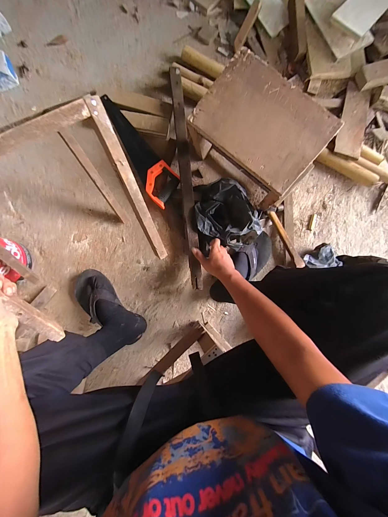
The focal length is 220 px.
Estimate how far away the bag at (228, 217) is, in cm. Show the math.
Opposite edges: (229, 178), (230, 250)
Real size across the line of sight ≈ 23.4 cm
Size in pixels = √((230 − 229)² + (250 − 178)²) = 72 px
Distance = focal length × real size ÷ size in pixels = 220 × 23.4 ÷ 72 = 71.5 cm
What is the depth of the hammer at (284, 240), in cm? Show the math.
Opposite edges: (269, 208), (300, 267)
Real size across the line of sight ≈ 22.6 cm
Size in pixels = √((300 − 269)² + (267 − 208)²) = 67 px
Distance = focal length × real size ÷ size in pixels = 220 × 22.6 ÷ 67 = 74.2 cm
